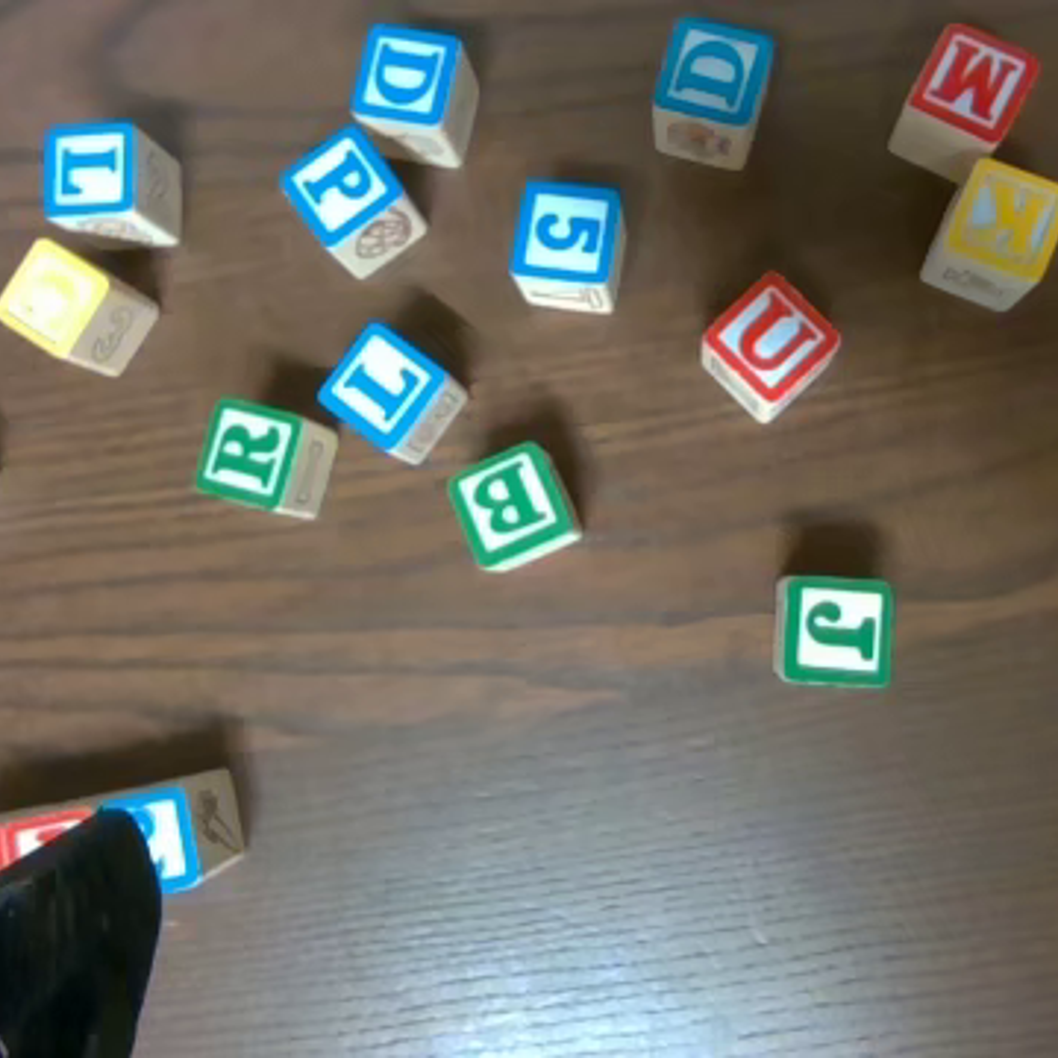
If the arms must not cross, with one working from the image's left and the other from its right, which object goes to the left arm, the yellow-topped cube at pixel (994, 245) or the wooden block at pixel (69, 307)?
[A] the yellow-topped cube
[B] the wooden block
B
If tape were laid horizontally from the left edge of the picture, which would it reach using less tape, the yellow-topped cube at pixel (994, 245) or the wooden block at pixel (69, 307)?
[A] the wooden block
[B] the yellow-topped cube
A
